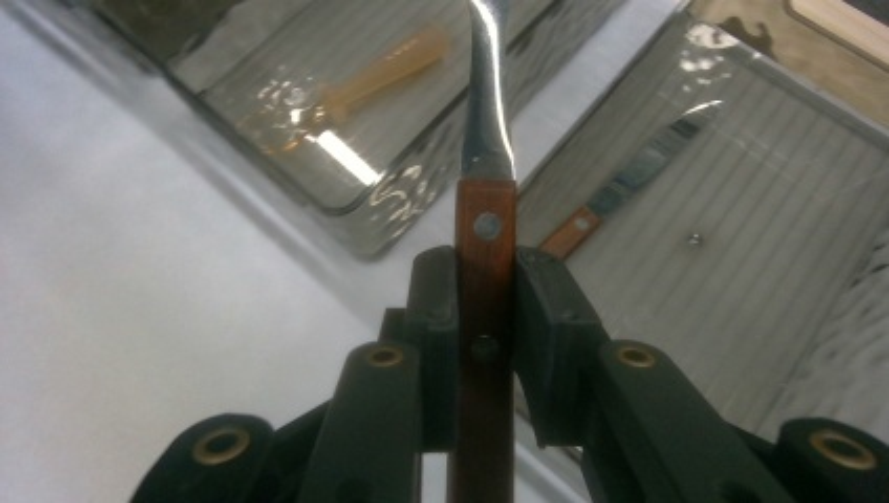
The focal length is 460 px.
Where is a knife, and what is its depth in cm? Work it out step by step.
Pixel: (479, 462)
Edge pixels: (455, 250), (511, 252)
Apparent size = √((511 − 455)² + (252 − 250)²) = 56 px
Actual size ≈ 1.1 cm
Depth = focal length × actual size ÷ apparent size = 460 × 1.1 ÷ 56 = 9.0 cm
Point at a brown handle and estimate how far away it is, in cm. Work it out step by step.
Pixel: (420, 49)
Edge pixels: (327, 110), (445, 34)
Apparent size = √((445 − 327)² + (110 − 34)²) = 140 px
Actual size ≈ 8.0 cm
Depth = focal length × actual size ÷ apparent size = 460 × 8.0 ÷ 140 = 26.3 cm
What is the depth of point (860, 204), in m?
0.25
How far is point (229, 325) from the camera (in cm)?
23.0
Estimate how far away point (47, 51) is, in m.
0.28
